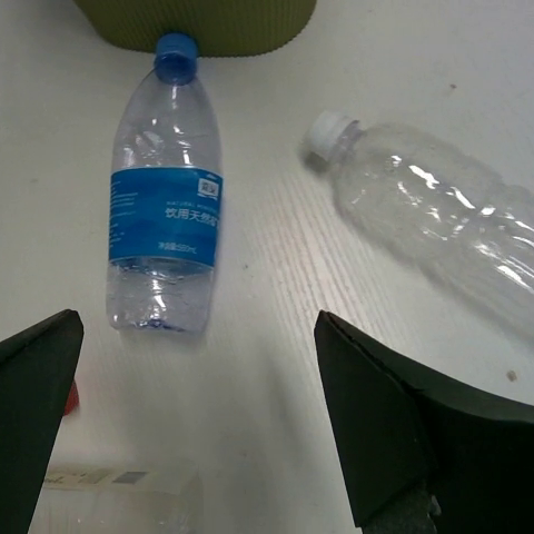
Q: If the gripper moves 7 centimetres straight forward, do its fingertips overshoot the position level with the blue-labelled bottle near (x=167, y=183)? (Y/N)
A: N
Q: Which way — left or right — should the gripper slide to avoid the white-capped bottle near (x=486, y=238)?
A: left
Q: Say the blue-labelled bottle near (x=167, y=183) slides left. Does it end up farther from the gripper? (Y/N)
A: Y
